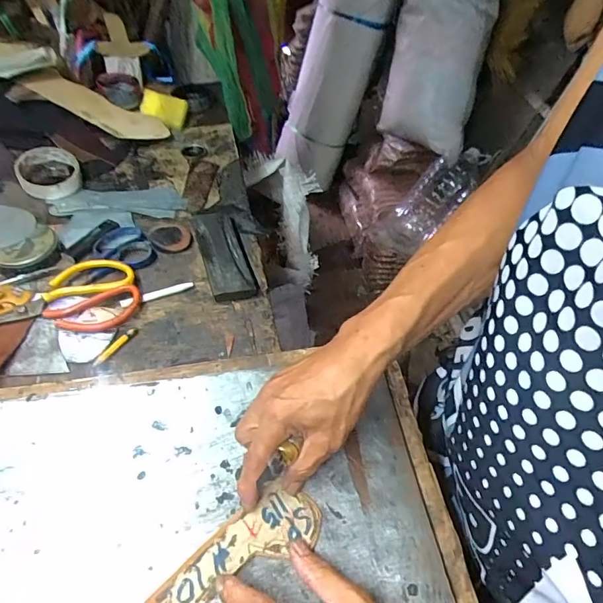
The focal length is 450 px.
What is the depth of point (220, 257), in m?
0.580
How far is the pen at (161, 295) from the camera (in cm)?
53.9
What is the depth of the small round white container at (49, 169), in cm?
68.3
